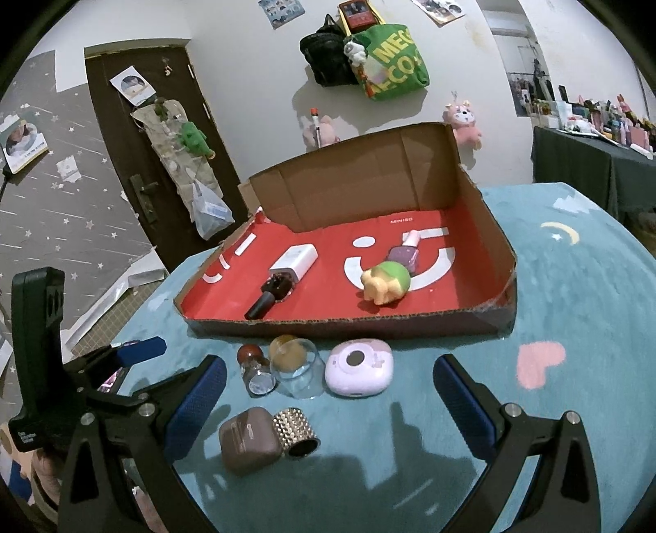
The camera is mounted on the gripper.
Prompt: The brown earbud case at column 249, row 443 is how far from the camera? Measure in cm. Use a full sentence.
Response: In this image, the depth of the brown earbud case at column 249, row 443 is roughly 14.5 cm.

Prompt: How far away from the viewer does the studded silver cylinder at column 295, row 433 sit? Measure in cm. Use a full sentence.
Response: From the viewpoint of this photo, the studded silver cylinder at column 295, row 433 is 14.0 cm away.

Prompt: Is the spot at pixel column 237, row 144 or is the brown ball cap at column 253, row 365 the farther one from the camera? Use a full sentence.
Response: Between the spot at pixel column 237, row 144 and the brown ball cap at column 253, row 365, the one lying at greater depth is the spot at pixel column 237, row 144.

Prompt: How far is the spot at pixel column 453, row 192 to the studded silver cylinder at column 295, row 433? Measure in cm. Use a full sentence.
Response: The spot at pixel column 453, row 192 and the studded silver cylinder at column 295, row 433 are 36.8 cm apart.

